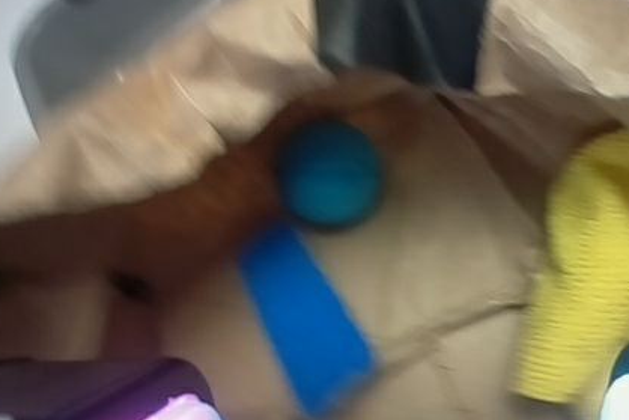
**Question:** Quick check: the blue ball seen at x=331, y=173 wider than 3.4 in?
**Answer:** No.

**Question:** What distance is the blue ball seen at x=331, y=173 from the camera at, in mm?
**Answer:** 176 mm from the camera.

